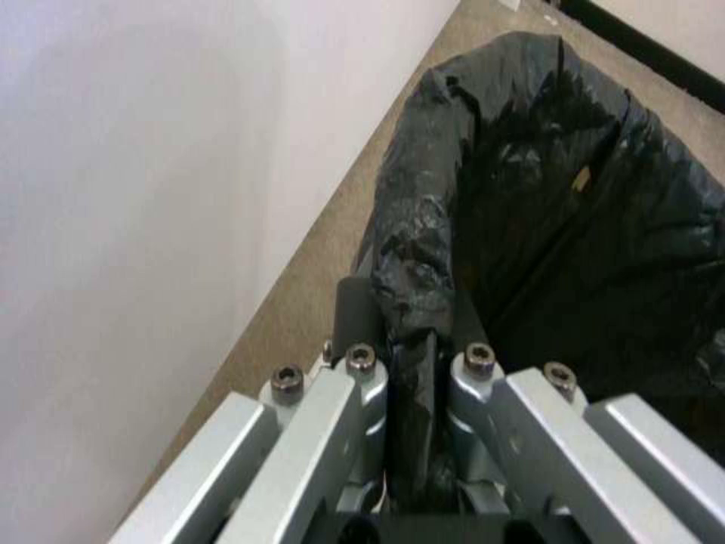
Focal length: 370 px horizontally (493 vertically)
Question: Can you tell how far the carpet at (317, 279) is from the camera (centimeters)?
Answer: 57.1

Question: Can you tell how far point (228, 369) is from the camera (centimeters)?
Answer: 49.4

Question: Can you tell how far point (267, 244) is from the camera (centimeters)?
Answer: 46.6

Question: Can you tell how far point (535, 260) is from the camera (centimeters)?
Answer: 19.6

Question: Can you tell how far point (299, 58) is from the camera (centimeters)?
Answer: 34.5

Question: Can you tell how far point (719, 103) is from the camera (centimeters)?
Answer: 97.7

